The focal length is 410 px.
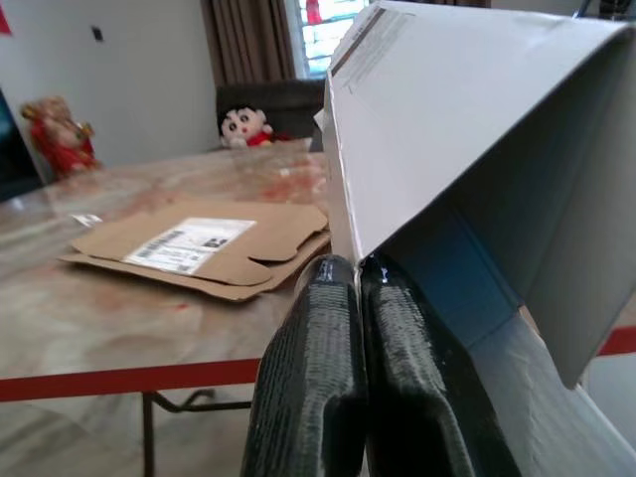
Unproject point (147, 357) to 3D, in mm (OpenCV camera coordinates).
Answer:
(-109, 74, 252)

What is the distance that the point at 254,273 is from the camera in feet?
1.048

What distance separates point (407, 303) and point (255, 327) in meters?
0.209

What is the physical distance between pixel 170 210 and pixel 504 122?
478mm

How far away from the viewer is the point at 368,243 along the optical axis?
8.7cm

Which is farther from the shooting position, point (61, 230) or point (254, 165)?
point (254, 165)

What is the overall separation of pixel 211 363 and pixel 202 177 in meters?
0.548

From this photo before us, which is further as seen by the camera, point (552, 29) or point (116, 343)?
point (116, 343)

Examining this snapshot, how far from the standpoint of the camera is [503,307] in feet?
0.413

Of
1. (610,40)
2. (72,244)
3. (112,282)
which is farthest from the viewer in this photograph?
(72,244)

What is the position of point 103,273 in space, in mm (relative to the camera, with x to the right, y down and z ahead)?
(-201, 33, 372)

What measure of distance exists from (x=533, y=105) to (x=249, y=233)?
0.336 m

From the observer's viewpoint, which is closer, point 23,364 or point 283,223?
point 23,364

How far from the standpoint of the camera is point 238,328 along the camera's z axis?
0.265 metres

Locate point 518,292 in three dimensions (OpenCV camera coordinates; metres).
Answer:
(0.057, 0.016, 0.118)

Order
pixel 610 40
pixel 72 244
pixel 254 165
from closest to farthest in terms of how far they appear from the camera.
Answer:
pixel 610 40, pixel 72 244, pixel 254 165

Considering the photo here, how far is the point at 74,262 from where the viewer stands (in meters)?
0.407

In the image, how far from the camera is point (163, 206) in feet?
1.853

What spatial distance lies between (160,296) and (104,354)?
0.067 metres

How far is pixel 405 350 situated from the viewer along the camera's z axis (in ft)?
0.197

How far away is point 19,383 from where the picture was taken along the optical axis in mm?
259

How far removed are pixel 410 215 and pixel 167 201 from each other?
564 mm

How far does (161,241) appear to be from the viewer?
0.402 m
